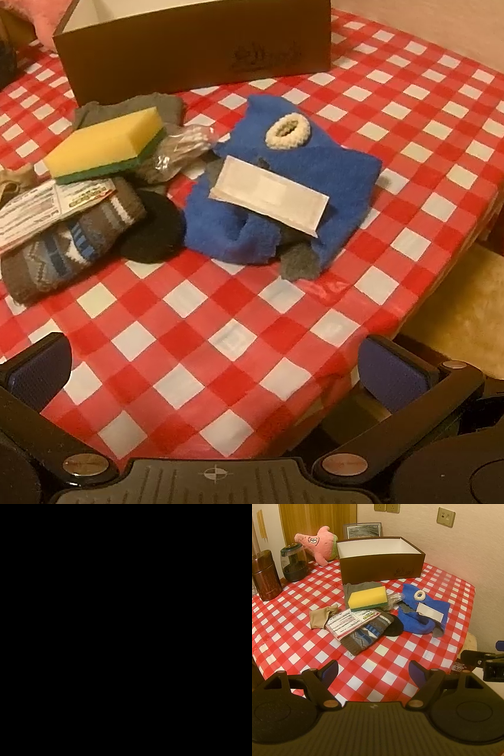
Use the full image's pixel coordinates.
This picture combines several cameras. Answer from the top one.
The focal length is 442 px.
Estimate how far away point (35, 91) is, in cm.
62.8
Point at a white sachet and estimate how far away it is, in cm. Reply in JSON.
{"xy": [269, 197], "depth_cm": 34.8}
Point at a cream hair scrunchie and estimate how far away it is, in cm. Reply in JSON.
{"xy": [287, 130], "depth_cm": 46.0}
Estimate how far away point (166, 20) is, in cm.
47.5
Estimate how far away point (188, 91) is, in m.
0.56
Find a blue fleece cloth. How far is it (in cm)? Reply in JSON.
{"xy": [305, 172], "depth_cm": 36.8}
